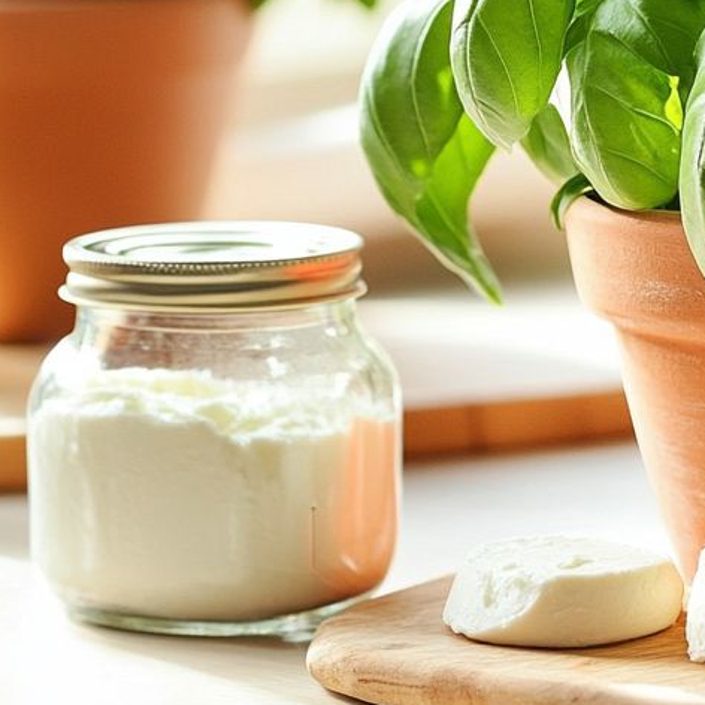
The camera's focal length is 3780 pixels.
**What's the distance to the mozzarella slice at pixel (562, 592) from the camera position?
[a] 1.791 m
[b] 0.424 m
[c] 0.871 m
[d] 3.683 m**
c

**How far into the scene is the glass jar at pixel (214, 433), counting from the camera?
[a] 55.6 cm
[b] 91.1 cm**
b

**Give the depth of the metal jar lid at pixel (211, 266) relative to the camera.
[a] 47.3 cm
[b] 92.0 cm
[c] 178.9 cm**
b

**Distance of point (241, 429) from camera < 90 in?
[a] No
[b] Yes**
b

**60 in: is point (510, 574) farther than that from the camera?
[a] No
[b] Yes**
a

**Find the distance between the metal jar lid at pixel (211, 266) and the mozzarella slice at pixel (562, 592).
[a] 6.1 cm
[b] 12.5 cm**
b

